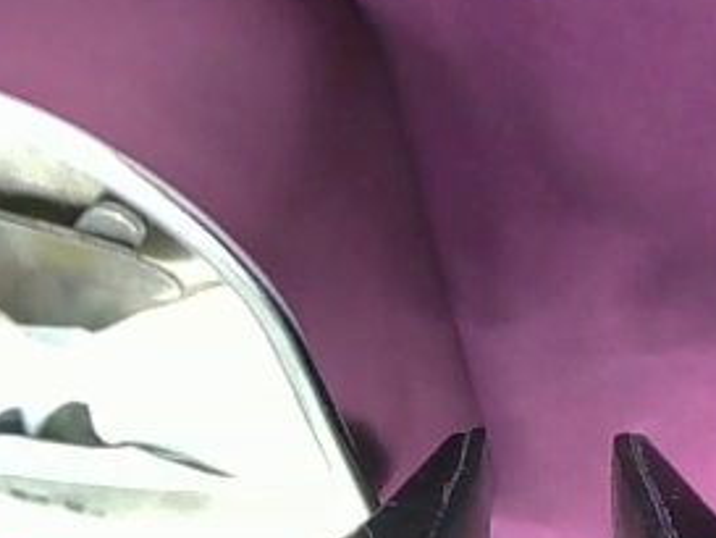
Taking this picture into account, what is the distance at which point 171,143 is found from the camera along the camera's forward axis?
0.371 ft

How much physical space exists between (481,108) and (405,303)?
33mm

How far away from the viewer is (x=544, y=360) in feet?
0.539

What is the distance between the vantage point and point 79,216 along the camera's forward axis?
0.574ft

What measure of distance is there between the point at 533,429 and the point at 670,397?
2.9cm

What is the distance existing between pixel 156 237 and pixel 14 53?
5.9 cm

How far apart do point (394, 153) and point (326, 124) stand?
0.015 m

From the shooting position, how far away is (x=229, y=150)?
0.116 meters

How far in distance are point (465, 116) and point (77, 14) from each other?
0.046 meters

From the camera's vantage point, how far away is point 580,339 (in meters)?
0.157

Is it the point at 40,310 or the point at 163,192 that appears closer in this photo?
the point at 163,192

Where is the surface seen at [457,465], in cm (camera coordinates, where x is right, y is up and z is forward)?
(1.2, -2.4, 12.7)

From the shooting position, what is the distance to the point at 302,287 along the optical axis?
126mm

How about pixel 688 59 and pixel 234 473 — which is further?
pixel 234 473

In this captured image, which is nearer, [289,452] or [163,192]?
[163,192]

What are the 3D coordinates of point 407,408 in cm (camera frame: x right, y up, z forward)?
(0.8, -2.1, 15.7)

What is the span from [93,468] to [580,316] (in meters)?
0.110

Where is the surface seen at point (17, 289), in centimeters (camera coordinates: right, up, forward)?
(-5.8, -0.4, 19.3)

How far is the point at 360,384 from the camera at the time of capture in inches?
5.62

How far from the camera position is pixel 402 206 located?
0.142m

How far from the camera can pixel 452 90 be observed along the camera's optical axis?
0.129 m
